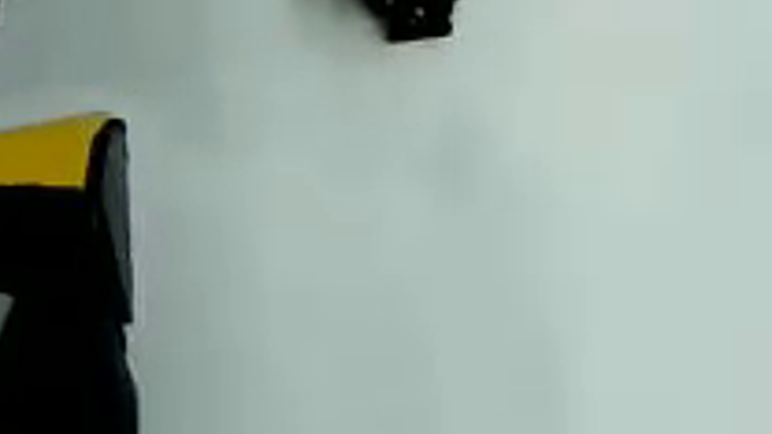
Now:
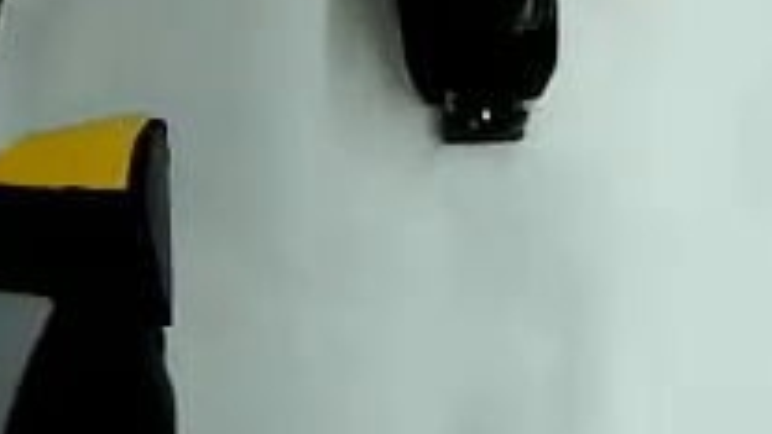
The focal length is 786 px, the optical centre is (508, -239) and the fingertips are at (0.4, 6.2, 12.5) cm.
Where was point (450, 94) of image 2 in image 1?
out of view
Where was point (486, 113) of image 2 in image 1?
[420, 11]
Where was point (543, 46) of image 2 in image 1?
out of view
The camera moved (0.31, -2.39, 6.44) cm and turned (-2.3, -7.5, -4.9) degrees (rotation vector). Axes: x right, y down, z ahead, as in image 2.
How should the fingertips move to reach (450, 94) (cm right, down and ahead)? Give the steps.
Match in image 1: out of view, so can't triangulate
Estimated depth ≈ 20.9 cm
Right of the camera ≈ -1.6 cm
Down from the camera ≈ 9.5 cm
From the fingertips = (right, down, depth) − fingertips = (-1.6, 9.5, 20.9) − (0.4, 6.2, 12.5) = (-2.0, 3.3, 8.4) cm
If I closed now, would that point be between the fingertips? no
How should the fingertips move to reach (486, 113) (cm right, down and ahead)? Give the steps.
Match in image 1: (420, 11)
Lens distortion: too large to triangulate
Estimated depth ≈ 20.9 cm
Right of the camera ≈ -0.6 cm
Down from the camera ≈ 10.1 cm
From the fingertips = (right, down, depth) − fingertips = (-0.6, 10.1, 20.9) − (0.4, 6.2, 12.5) = (-1.0, 3.9, 8.4) cm
If I closed now, would that point be between the fingertips? no
